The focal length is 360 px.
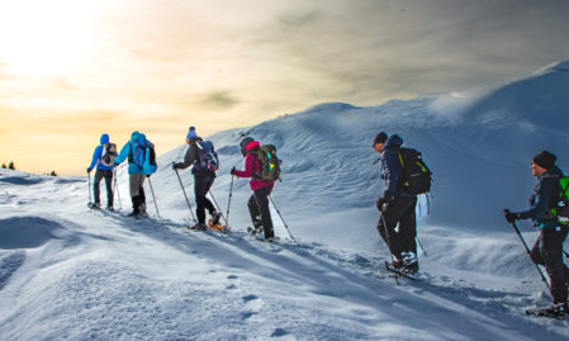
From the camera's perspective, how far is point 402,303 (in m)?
4.45

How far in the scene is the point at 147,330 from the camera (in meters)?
2.63

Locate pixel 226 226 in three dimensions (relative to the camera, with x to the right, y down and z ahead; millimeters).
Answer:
(-1454, 1375, 8599)

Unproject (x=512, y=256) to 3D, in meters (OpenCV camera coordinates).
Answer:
(4.38, 1.69, 7.38)

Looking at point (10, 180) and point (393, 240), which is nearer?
point (393, 240)

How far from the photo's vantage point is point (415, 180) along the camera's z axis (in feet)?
19.0

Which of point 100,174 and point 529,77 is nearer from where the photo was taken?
point 100,174

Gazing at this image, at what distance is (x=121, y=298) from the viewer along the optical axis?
3.17m

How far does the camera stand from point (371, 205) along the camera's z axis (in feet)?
40.0

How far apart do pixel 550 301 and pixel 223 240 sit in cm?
539

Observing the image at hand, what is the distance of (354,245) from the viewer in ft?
29.5

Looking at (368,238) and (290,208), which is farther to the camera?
(290,208)

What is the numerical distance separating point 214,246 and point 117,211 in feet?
18.6

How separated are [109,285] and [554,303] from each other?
202 inches

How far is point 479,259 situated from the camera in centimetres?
761

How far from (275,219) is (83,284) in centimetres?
797

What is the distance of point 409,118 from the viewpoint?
20.9m

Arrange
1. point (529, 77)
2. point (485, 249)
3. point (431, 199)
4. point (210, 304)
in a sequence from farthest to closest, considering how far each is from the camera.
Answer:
1. point (529, 77)
2. point (431, 199)
3. point (485, 249)
4. point (210, 304)

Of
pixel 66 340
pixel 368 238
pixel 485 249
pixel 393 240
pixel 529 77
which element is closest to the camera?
pixel 66 340

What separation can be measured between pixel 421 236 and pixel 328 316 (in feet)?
21.3

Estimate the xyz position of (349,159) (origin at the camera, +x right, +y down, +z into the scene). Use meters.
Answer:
(2.81, -0.48, 16.38)

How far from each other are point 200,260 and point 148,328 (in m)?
2.68

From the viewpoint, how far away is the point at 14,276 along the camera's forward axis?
4024mm
